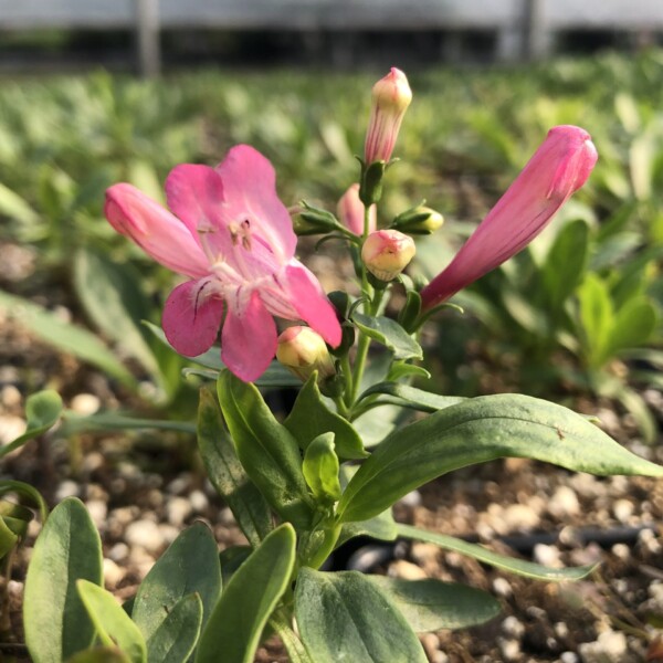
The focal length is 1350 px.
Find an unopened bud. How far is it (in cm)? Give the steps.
Pixel: (386, 115)
Endpoints: (369, 165), (398, 70)
Size in pixels = sqrt((398 - 369)^2 + (165 - 70)^2) = 99 px
Physical size ≈ 1.3 cm
Distance from the camera = focal length * physical size / size in pixels = 1350 * 1.3 / 99 = 17.7 cm
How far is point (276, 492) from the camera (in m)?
0.17
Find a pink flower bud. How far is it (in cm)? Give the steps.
Pixel: (521, 211)
Endpoints: (428, 308), (589, 136)
Size in pixels = sqrt((589 - 428)^2 + (308 - 136)^2) = 236 px
Physical size ≈ 2.9 cm
Distance from the camera = focal length * physical size / size in pixels = 1350 * 2.9 / 236 = 16.6 cm
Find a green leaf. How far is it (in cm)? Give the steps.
Pixel: (494, 556)
Endpoints: (397, 527), (585, 576)
Size in pixels = sqrt((585 - 397)^2 + (576 - 527)^2) = 194 px
Physical size ≈ 2.6 cm
Distance from the camera = focal length * physical size / size in pixels = 1350 * 2.6 / 194 = 18.1 cm
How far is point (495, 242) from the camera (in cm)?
17.1
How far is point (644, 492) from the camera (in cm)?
24.7
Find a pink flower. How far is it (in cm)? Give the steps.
Pixel: (227, 260)
Endpoints: (171, 171), (275, 350)
Size in pixels = sqrt((275 - 171)^2 + (350 - 171)^2) = 207 px
Physical size ≈ 2.5 cm
Distance from the camera = focal length * physical size / size in pixels = 1350 * 2.5 / 207 = 16.3 cm
